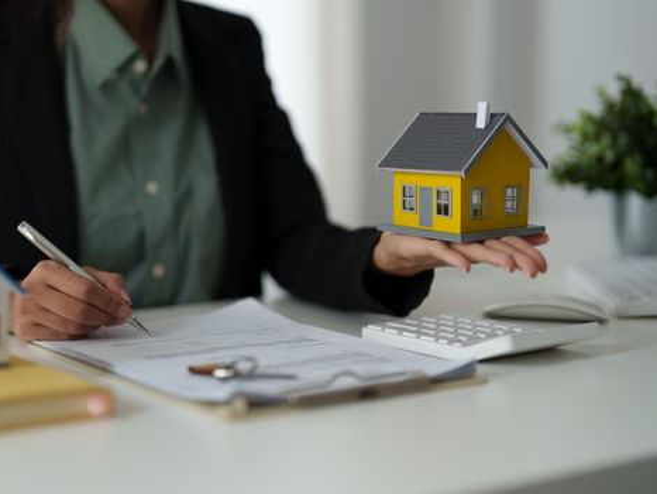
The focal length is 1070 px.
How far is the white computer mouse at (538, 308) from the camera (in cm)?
118.6
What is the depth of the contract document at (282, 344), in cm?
92.6
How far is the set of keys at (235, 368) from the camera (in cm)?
84.8
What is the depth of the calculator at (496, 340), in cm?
98.7
